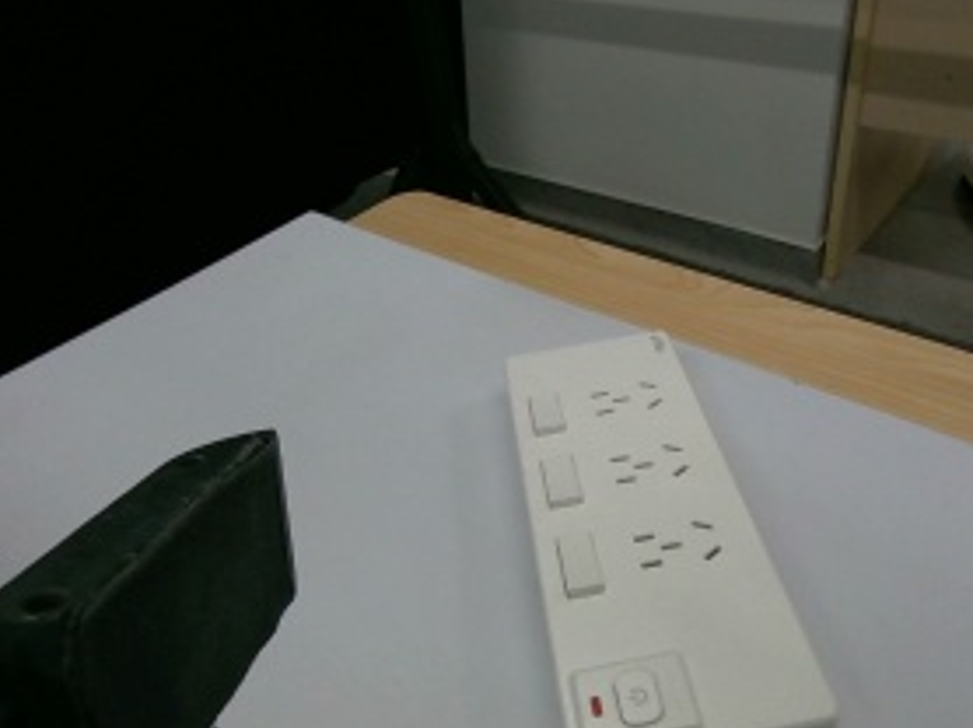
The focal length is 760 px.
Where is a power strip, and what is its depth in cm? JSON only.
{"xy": [694, 694], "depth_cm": 24.2}
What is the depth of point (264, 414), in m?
0.411
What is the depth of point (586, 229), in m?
1.717
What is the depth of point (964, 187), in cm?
180.8
